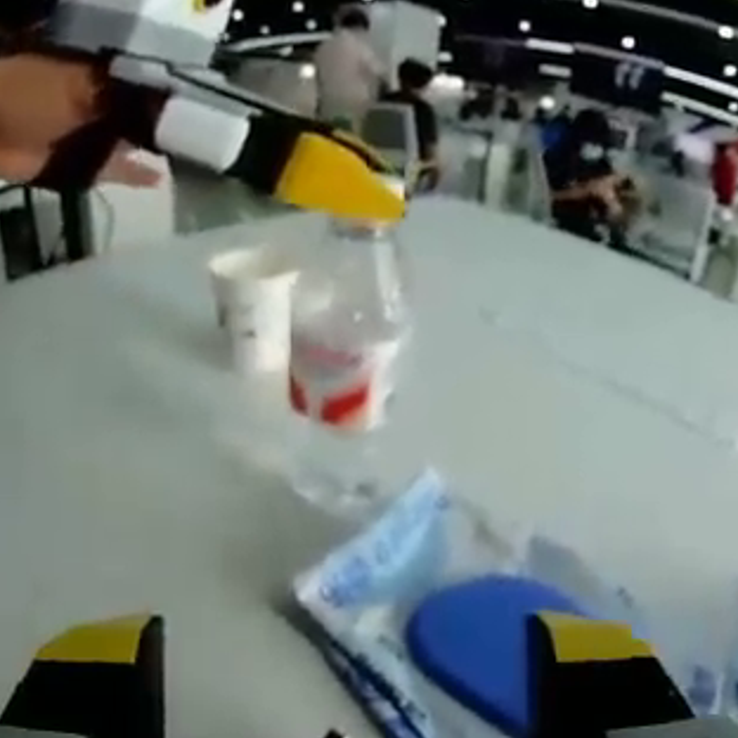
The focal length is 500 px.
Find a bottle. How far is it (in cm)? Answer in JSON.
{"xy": [353, 318], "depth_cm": 21.7}
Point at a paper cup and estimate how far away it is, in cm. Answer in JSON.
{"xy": [259, 311], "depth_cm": 36.5}
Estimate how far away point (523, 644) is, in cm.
19.7
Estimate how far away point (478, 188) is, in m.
3.404
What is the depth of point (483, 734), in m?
0.169
